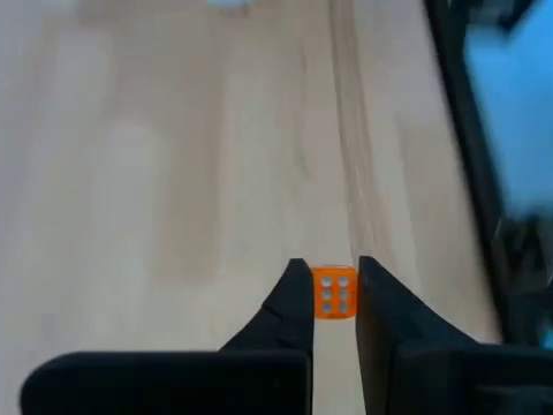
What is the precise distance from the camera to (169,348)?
0.789 ft

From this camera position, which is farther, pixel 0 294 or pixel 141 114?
pixel 141 114

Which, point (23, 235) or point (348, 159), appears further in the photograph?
point (348, 159)

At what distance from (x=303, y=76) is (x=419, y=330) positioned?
12.41 inches

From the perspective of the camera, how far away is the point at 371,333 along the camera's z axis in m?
0.065

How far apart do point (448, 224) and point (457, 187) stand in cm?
3.8

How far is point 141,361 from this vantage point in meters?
0.036

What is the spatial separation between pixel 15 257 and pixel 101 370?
0.273m

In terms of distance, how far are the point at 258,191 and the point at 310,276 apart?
20.2 cm

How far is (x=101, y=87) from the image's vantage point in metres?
0.320

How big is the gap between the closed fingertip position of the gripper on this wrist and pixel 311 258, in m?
0.166

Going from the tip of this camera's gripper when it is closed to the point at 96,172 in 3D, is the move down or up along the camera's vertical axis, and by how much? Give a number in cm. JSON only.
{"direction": "up", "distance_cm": 4.7}

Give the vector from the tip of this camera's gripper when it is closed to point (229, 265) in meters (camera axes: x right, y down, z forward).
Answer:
(-0.045, 0.021, 0.157)

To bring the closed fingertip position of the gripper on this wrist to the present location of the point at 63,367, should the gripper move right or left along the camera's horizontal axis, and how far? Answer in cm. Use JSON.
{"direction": "left", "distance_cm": 3.3}

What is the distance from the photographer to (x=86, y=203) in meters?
0.276

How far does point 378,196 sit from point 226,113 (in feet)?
0.477

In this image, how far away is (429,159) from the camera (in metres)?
0.320

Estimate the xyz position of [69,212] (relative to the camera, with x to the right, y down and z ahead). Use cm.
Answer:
(-15.0, 0.4, 27.2)

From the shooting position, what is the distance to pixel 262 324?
0.219ft

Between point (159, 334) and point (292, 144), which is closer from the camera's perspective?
point (159, 334)

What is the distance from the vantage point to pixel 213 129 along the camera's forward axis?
31.2cm

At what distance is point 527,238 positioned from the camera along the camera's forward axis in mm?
248

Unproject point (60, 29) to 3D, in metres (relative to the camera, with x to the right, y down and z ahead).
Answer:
(-0.196, -0.162, 0.342)

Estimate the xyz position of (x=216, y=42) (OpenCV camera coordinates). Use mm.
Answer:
(-57, -156, 353)

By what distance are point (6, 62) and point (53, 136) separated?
0.091 metres
